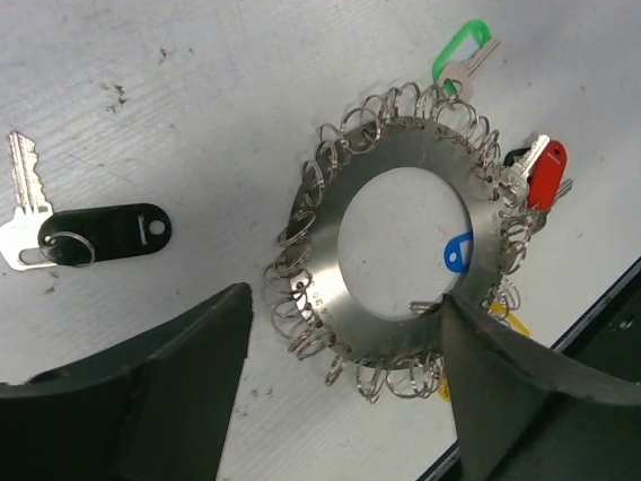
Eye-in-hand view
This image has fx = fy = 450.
<question>Which sideways direction, as seen in the image, moves the gripper away from the silver key located at 18,234?
1) right
2) left</question>
<answer>1</answer>
<question>So in this frame, is the gripper off to the left or the right of the black-tagged key located at 88,235?
1) left
2) right</question>
<answer>2</answer>
